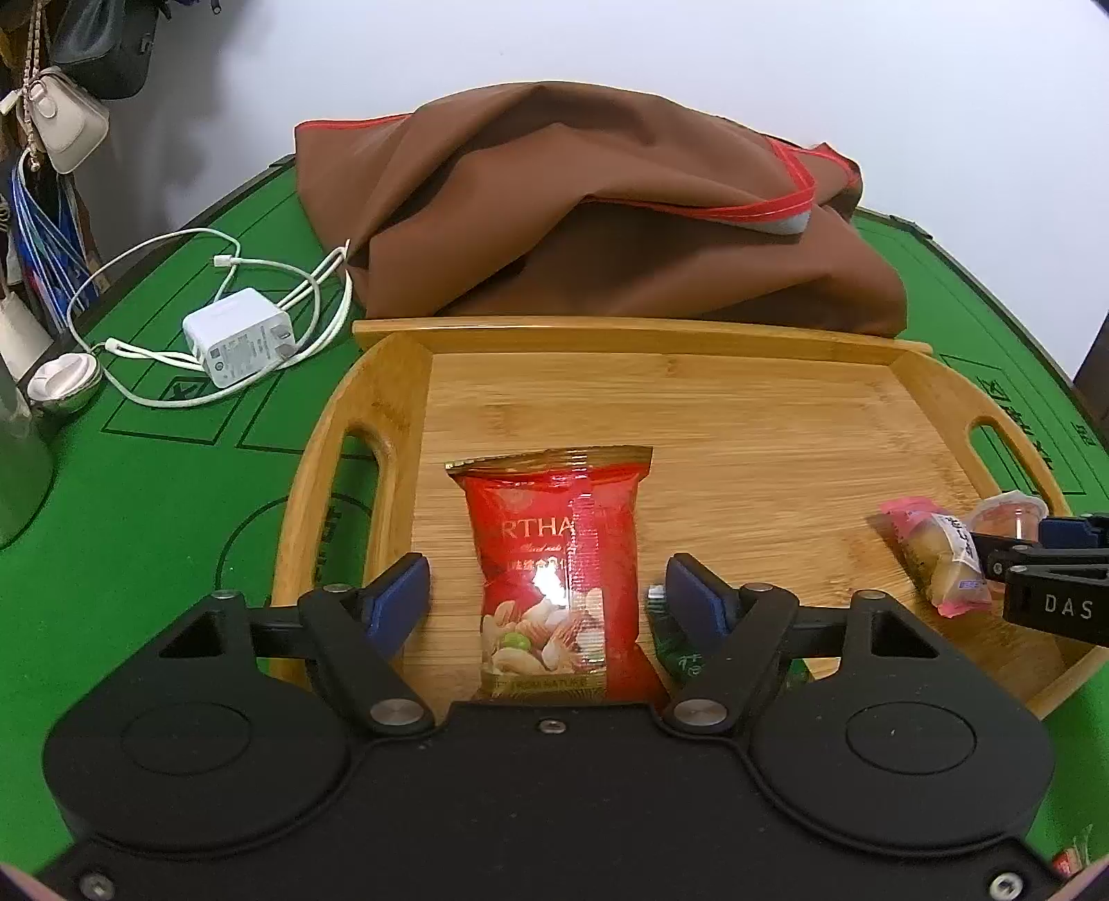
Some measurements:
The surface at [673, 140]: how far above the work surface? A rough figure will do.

It's 11 centimeters up.

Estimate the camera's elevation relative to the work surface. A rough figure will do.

It's 17 centimeters up.

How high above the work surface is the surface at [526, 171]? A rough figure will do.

Its height is 10 centimeters.

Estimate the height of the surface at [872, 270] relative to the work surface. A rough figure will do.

It's 7 centimeters up.

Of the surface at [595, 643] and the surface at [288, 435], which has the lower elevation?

The surface at [288, 435] is lower.

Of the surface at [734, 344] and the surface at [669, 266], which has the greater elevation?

It's the surface at [669, 266].

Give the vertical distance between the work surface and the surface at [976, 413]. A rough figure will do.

It's 3 centimeters up.

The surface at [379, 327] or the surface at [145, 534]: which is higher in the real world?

The surface at [379, 327] is higher.

